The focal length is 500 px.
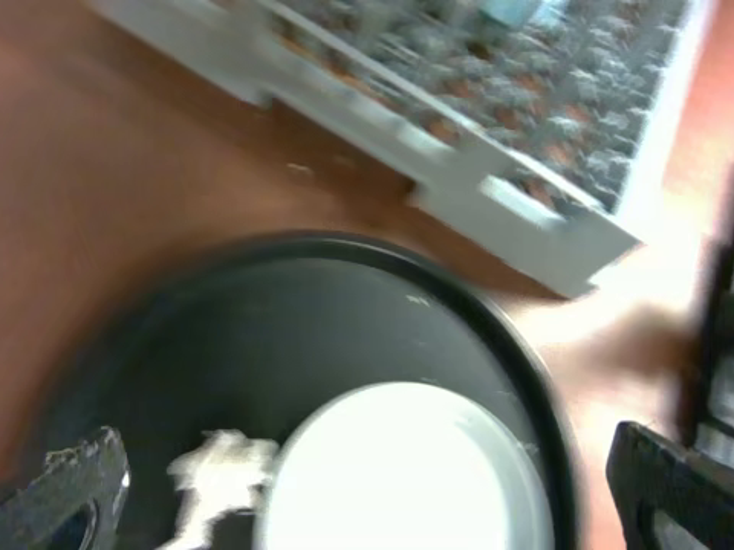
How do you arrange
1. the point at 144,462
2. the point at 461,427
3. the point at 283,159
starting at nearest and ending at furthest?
the point at 144,462 < the point at 461,427 < the point at 283,159

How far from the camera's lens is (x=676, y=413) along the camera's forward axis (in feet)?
1.355

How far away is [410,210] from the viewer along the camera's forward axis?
1.358ft

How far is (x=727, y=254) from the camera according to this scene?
486 millimetres

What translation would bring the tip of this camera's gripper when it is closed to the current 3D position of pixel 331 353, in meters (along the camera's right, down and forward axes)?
(-0.026, 0.023, 0.263)

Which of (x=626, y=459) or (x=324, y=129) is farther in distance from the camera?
(x=324, y=129)

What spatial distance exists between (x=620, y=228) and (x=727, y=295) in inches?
8.19

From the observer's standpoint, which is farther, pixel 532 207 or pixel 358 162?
pixel 358 162

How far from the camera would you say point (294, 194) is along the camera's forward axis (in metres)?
0.395

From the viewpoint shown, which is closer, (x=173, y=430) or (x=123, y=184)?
(x=173, y=430)

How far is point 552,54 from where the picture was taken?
487 millimetres

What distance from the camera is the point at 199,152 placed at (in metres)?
0.389

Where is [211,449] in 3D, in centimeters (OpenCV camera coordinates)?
(-9.9, 11.2, 31.6)

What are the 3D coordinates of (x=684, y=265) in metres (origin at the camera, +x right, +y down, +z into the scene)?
(0.303, -0.010, 0.468)

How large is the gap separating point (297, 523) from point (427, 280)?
0.632 ft

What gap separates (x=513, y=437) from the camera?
0.363m

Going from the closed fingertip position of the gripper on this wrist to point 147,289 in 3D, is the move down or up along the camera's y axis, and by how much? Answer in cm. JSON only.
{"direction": "up", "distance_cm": 2.4}

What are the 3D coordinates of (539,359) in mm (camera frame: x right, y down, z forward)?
(130, 64, 374)

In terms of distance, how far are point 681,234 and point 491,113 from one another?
22.4 centimetres

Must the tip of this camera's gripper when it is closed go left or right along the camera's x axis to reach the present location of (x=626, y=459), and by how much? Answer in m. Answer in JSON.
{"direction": "right", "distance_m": 0.047}

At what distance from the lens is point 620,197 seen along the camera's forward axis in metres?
0.359

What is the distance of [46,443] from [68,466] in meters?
0.264

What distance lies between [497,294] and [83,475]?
1.185 ft

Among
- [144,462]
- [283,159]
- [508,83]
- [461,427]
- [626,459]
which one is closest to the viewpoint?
[626,459]

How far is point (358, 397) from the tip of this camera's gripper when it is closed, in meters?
0.258

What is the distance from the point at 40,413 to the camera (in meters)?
0.296

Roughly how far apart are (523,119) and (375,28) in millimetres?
157
